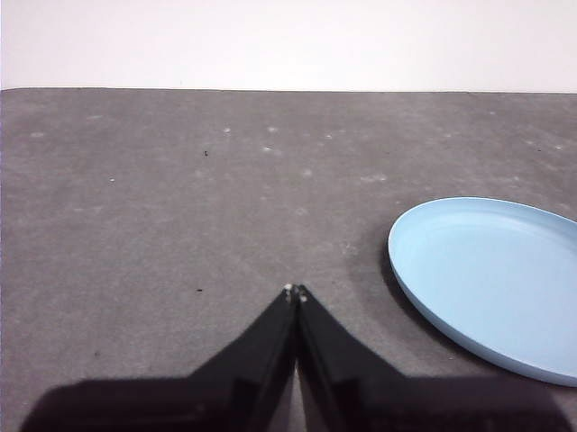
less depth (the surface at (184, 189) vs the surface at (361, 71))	surface at (184, 189)
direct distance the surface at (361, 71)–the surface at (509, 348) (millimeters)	629
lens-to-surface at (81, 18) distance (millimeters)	660
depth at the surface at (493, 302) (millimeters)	312
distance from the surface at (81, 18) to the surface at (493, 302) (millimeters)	716
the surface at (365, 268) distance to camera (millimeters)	341
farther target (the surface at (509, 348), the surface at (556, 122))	surface at (556, 122)
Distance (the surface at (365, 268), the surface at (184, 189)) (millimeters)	210
